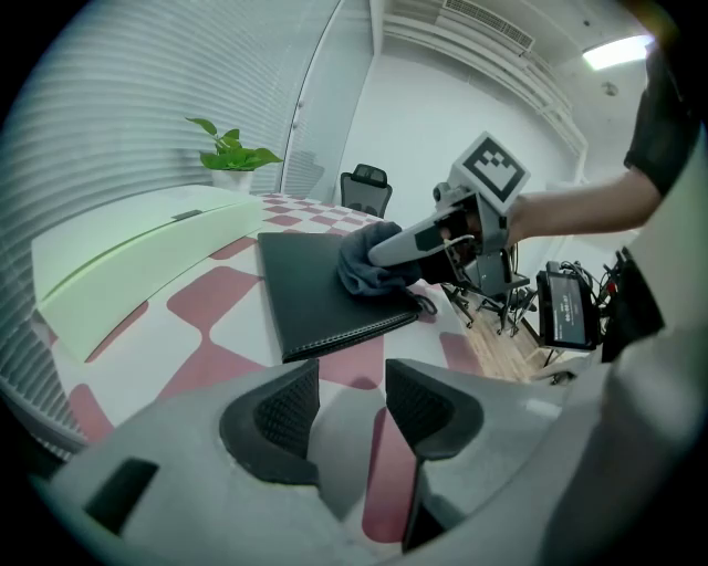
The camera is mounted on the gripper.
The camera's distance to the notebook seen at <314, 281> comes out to 175 mm.
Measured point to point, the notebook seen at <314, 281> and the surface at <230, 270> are 106 mm apart.
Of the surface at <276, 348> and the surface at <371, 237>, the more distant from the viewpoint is the surface at <371, 237>.
